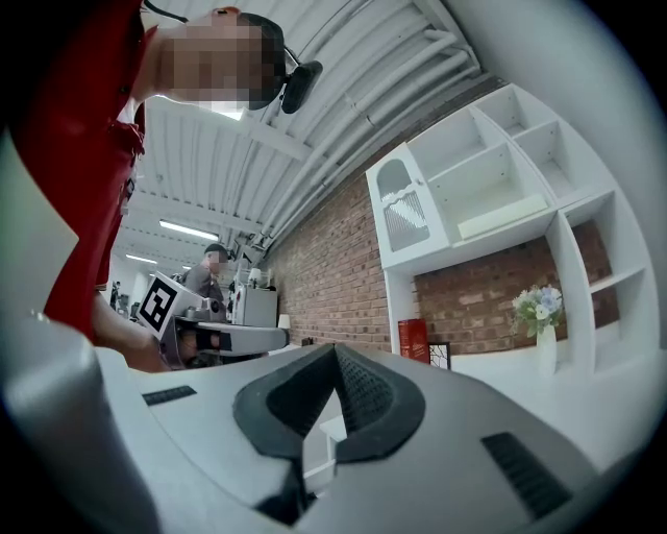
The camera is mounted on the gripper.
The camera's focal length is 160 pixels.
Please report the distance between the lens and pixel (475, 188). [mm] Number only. 588
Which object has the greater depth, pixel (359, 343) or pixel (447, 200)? pixel (359, 343)
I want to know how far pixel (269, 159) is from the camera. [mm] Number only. 1731
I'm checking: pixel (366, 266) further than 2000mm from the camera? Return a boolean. False
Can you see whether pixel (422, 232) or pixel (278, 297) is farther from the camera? pixel (278, 297)
